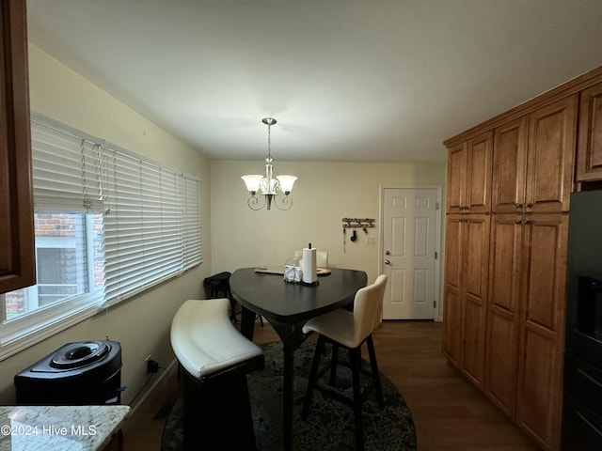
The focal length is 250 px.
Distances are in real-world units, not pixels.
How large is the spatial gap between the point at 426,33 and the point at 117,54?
1.44 metres

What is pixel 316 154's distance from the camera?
3217mm

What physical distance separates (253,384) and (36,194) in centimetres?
211

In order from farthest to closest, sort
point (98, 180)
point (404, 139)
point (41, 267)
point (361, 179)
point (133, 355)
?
point (361, 179)
point (404, 139)
point (133, 355)
point (98, 180)
point (41, 267)

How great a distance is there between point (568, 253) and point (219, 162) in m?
3.64

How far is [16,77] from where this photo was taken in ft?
2.34

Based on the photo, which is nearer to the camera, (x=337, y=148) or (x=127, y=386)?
(x=127, y=386)

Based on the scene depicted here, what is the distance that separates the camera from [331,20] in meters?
0.99

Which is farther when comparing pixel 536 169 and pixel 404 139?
pixel 404 139

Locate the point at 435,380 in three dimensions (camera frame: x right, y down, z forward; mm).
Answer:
(1281, 1478, 2365)

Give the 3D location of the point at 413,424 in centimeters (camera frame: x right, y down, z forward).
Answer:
(84, 148, 184)

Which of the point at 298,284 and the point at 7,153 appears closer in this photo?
the point at 7,153

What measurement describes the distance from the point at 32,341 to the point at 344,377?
2276 mm

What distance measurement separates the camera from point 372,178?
3684 millimetres

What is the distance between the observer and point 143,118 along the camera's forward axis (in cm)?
200

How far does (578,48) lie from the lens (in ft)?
3.80

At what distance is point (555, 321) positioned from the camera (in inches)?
60.1

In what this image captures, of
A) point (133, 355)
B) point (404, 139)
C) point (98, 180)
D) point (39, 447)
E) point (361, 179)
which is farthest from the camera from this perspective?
point (361, 179)

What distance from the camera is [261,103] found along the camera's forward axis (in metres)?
1.74

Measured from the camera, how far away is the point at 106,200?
1.63m

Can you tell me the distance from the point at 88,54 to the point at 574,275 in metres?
2.77

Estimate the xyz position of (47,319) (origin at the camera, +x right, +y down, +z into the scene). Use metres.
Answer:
(-1.29, 0.48, 1.25)

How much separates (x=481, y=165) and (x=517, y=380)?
165cm
